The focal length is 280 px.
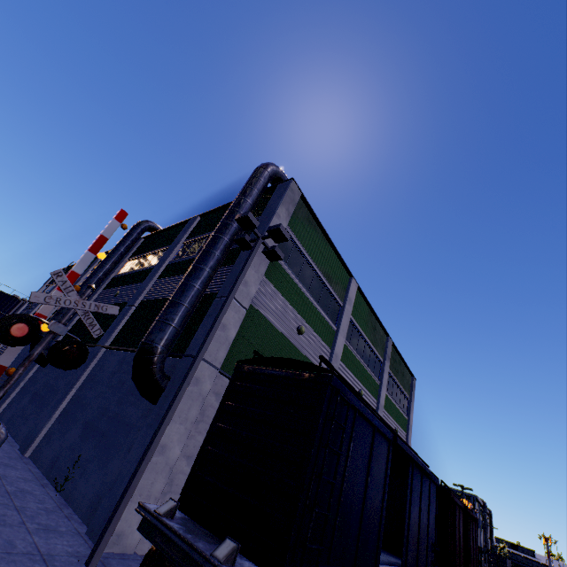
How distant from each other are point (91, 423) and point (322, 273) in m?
12.6

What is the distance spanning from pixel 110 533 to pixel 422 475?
1028cm

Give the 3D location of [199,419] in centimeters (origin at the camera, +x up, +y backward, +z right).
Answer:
(-447, -932, -275)

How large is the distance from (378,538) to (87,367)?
540 inches

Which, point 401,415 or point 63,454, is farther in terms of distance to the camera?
point 401,415

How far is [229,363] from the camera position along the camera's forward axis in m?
10.5

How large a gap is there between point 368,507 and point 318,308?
9705 mm

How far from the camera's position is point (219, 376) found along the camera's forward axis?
1009 cm

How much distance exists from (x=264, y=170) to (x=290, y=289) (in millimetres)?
6158

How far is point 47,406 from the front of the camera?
13805 millimetres

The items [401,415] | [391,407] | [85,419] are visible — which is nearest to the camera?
[85,419]

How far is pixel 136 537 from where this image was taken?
24.1 ft

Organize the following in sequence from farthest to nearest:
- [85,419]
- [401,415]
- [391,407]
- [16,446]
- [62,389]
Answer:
1. [401,415]
2. [391,407]
3. [62,389]
4. [16,446]
5. [85,419]

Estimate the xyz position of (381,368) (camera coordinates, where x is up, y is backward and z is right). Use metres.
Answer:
(-6.79, -22.53, 7.78)

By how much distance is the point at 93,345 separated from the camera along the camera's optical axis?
14.8m

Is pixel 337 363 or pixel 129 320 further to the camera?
pixel 337 363

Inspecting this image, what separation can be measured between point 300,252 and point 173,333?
7.90 metres

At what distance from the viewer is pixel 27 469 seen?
1022cm

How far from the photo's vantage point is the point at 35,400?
49.4 ft

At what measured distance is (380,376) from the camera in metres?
22.2

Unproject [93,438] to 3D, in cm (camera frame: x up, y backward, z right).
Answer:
(-550, -1002, -672)

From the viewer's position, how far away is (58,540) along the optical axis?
642 centimetres
